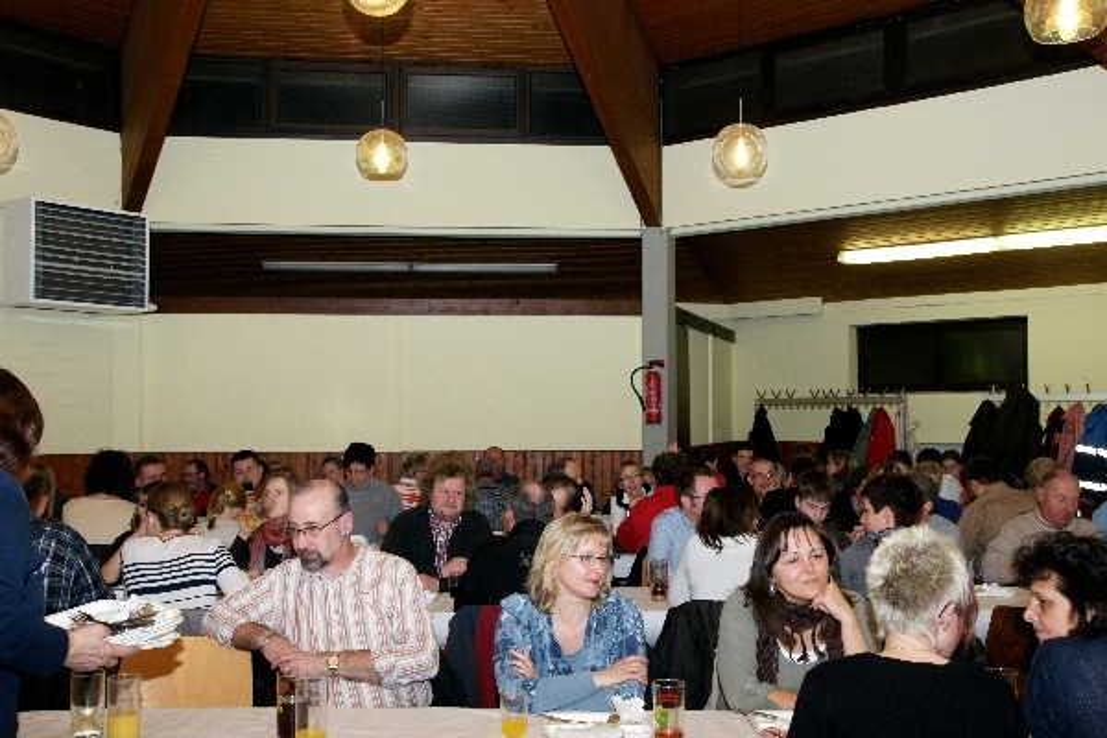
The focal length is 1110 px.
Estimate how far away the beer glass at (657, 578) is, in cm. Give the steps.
Endpoints: (657, 559), (659, 601)
True span: about 16.3 cm
Apparent span = sqrt((659 - 657)^2 + (601 - 559)^2) = 42 px
Depth = focal length * true span / apparent span = 1110 * 16.3 / 42 = 430.8 cm
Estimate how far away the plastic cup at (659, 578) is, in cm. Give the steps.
Endpoints: (657, 559), (659, 601)
True span: about 16.1 cm
Apparent span = sqrt((659 - 657)^2 + (601 - 559)^2) = 42 px
Depth = focal length * true span / apparent span = 1110 * 16.1 / 42 = 425.5 cm
